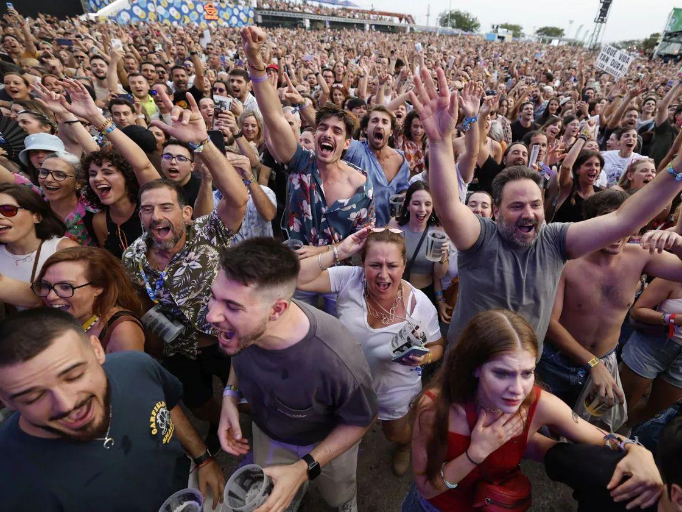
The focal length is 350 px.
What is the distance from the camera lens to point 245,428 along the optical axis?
9.75ft

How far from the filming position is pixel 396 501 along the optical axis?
249cm

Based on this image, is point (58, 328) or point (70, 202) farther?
point (70, 202)

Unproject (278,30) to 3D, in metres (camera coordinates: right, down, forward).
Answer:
(-4.19, -15.20, 23.81)

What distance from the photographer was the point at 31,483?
1.18 metres

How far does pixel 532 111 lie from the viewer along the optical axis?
6.80m

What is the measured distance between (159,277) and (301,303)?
1.09m

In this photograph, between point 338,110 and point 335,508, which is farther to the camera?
point 338,110

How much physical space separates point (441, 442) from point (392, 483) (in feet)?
4.40

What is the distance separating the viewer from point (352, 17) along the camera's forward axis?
42613 mm

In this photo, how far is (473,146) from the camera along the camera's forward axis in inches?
135

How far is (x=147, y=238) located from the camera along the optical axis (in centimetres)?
235

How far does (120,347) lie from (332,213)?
5.49 feet

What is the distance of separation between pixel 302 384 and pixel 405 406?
3.70 ft

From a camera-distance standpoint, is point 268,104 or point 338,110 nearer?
point 268,104

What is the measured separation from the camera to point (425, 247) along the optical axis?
307 cm

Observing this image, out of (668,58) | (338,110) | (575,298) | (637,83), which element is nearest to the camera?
(575,298)

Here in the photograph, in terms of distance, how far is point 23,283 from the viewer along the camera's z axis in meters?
2.16

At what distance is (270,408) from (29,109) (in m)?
5.11

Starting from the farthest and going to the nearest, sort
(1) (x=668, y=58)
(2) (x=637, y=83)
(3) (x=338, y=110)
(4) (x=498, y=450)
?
1. (1) (x=668, y=58)
2. (2) (x=637, y=83)
3. (3) (x=338, y=110)
4. (4) (x=498, y=450)

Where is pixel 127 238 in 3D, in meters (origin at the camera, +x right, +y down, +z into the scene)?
(-1.71, -0.14, 2.86)

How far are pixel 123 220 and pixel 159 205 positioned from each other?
36.8 inches

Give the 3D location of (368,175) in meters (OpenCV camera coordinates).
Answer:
(0.27, -0.78, 3.41)
